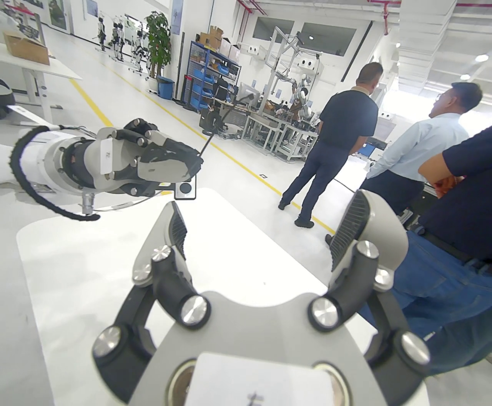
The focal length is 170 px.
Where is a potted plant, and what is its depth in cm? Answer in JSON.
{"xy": [159, 33], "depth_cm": 412.2}
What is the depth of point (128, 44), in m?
5.18
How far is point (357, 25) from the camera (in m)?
4.57
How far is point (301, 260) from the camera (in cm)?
164.1
